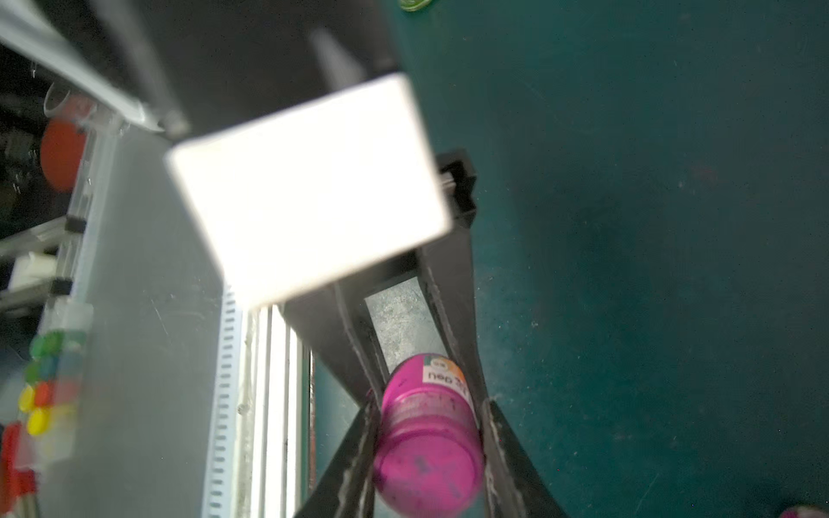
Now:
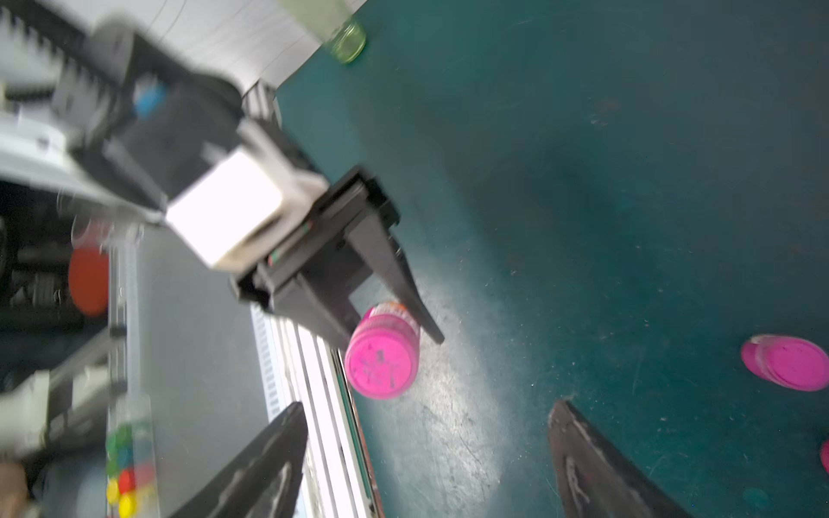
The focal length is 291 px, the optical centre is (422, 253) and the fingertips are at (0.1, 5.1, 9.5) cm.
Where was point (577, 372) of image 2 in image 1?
[577, 465]
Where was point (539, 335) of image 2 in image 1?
[545, 407]
